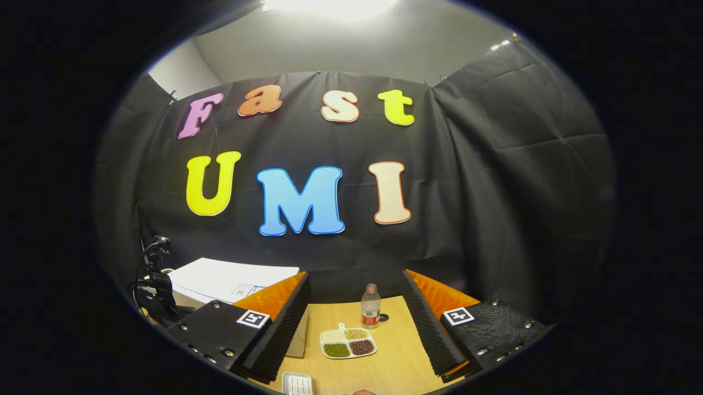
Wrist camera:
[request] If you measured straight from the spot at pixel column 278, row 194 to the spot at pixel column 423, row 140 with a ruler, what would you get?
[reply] 734 millimeters
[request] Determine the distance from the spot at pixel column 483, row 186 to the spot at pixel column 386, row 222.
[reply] 473 millimeters
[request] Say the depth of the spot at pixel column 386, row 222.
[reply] 731 millimeters
